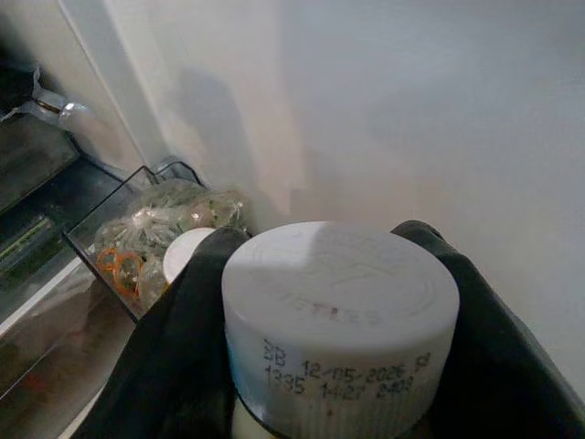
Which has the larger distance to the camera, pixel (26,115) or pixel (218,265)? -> pixel (26,115)
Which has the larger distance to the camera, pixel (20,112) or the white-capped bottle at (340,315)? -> pixel (20,112)
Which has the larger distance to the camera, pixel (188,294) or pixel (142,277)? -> pixel (142,277)
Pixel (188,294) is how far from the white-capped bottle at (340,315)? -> 2.6 cm
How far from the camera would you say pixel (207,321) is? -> 6.0 cm
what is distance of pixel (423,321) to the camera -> 5.6 cm
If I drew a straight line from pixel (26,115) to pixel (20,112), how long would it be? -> 2.4 cm
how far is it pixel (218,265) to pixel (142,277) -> 26.4 cm
